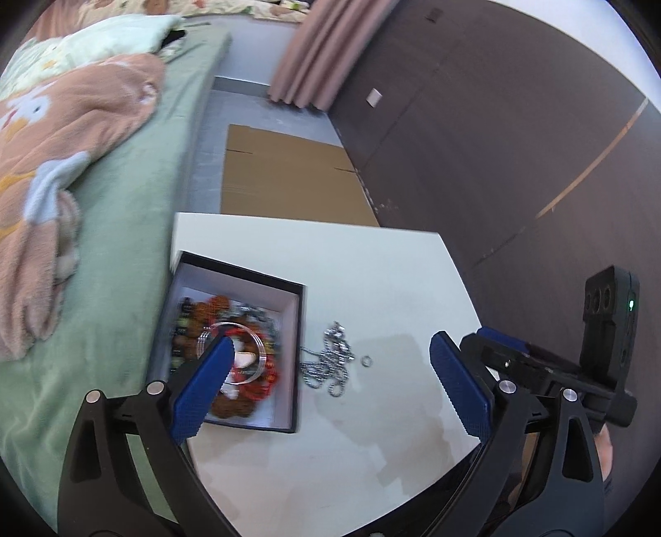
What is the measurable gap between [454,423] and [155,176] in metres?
0.513

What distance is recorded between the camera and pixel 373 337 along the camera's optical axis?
0.927 ft

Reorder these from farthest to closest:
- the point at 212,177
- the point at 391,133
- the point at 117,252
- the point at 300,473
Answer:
the point at 391,133
the point at 212,177
the point at 117,252
the point at 300,473

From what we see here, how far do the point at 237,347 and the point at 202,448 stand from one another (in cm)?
9.7

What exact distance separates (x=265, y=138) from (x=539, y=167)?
3.915 ft

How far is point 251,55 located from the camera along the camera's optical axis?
3.619 ft

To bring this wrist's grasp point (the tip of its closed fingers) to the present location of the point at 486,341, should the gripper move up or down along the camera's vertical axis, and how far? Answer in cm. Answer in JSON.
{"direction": "down", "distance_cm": 1.9}

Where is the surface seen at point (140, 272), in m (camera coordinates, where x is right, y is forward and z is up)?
(-0.188, 0.199, -0.008)

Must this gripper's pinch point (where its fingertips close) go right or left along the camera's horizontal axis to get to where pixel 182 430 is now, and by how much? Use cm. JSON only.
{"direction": "left", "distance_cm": 4.7}

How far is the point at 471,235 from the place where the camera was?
29.70 inches

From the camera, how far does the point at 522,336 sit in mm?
575

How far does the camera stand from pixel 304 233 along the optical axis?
318mm

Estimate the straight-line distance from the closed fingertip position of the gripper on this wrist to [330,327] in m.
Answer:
0.138

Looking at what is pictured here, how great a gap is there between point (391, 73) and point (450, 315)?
1280 millimetres

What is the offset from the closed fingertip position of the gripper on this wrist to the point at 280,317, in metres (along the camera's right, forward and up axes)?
(-0.046, 0.098, -0.014)

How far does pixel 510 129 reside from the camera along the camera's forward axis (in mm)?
583

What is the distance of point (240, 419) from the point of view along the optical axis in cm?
16.5

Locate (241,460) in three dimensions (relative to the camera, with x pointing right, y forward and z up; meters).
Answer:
(-0.074, 0.155, -0.162)

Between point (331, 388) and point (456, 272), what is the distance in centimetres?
32.2

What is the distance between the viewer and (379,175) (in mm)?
1158

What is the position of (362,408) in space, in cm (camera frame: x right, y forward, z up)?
(3.3, 22.9, -14.7)

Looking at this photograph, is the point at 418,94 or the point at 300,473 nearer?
the point at 300,473

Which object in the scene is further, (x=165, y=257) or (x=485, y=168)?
(x=485, y=168)

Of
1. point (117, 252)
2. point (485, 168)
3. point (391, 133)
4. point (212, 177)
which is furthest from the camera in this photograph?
point (391, 133)

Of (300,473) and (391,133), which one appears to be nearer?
(300,473)

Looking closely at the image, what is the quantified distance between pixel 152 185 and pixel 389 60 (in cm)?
139.3

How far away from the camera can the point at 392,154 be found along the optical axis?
1.075 metres
